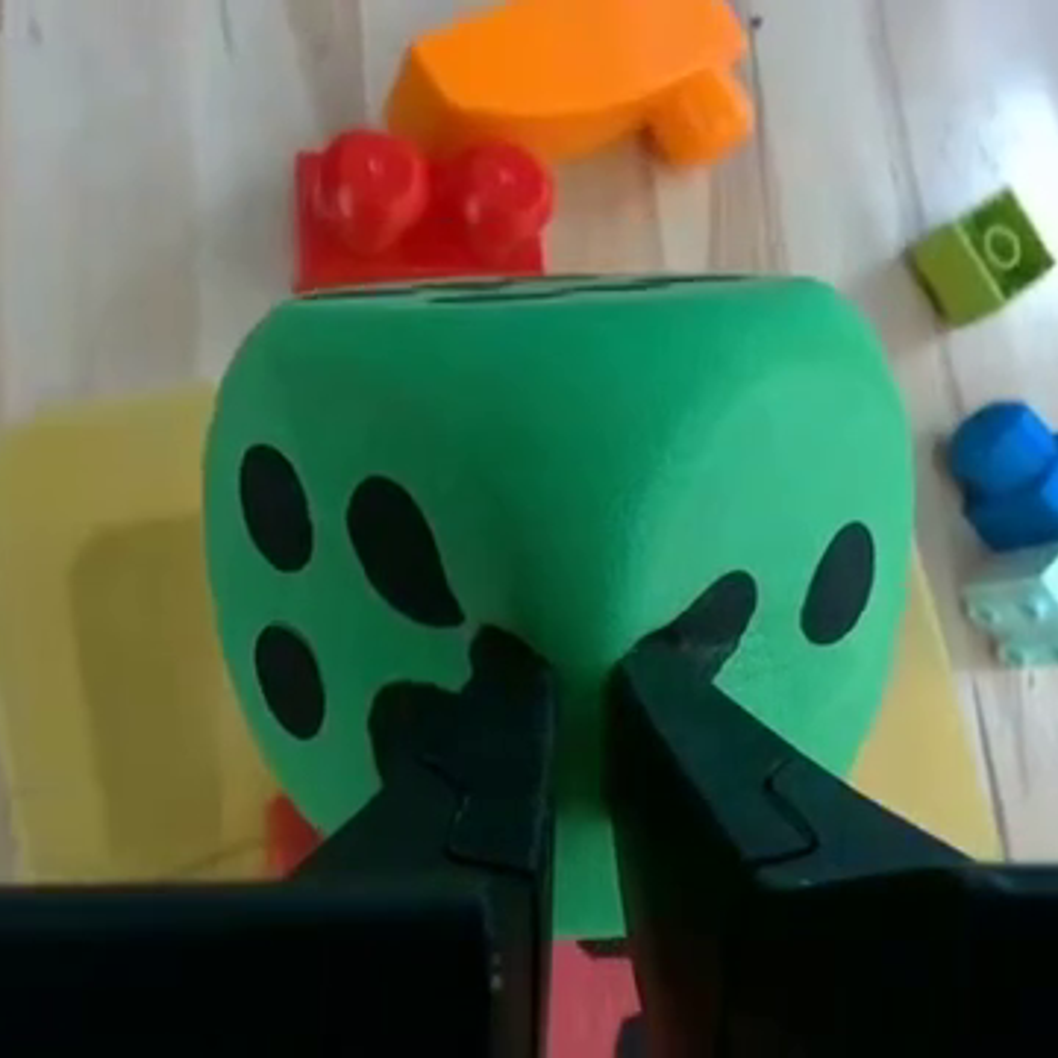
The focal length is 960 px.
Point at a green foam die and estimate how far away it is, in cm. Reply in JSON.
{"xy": [565, 468], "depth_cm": 9.5}
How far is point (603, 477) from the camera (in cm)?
9.4
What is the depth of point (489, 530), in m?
0.097
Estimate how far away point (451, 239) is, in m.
0.235
